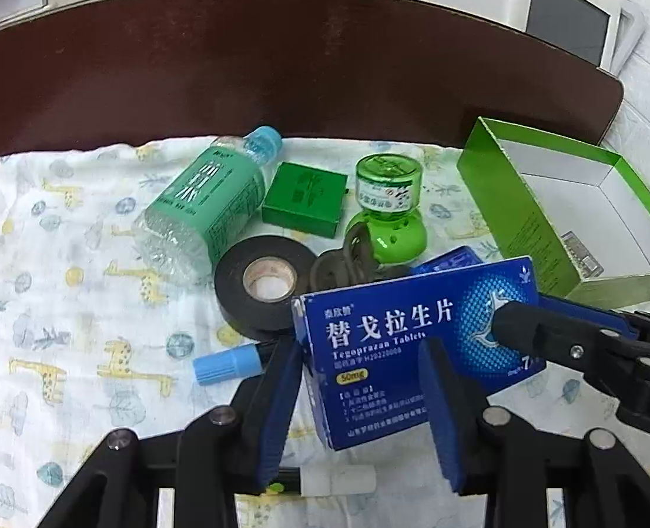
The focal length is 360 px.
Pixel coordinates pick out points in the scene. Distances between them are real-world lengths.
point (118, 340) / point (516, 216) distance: 12.8 inches
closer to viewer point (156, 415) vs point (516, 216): point (156, 415)
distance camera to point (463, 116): 13.1 inches
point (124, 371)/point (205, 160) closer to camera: point (124, 371)
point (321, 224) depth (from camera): 10.8 inches
